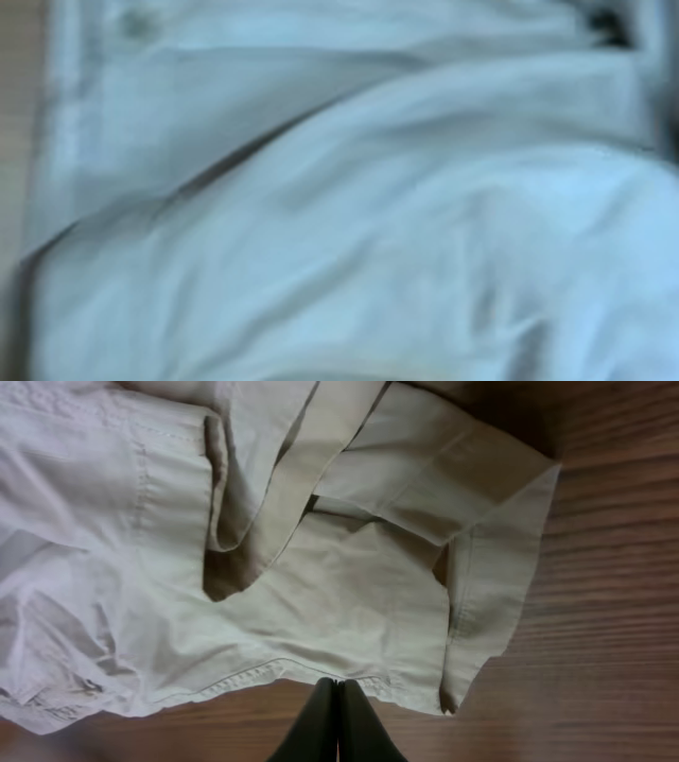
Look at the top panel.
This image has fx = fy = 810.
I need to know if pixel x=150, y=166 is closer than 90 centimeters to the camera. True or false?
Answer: True.
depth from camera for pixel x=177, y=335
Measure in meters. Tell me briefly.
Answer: The distance between the lens and pixel x=177, y=335 is 0.330 meters.
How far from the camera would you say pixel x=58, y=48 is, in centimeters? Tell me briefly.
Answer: The camera is separated from pixel x=58, y=48 by 33.3 centimeters.
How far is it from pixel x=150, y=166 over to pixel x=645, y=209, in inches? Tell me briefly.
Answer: Between pixel x=150, y=166 and pixel x=645, y=209, the distance is 10.3 inches.
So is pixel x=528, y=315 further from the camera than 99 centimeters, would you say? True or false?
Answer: False.
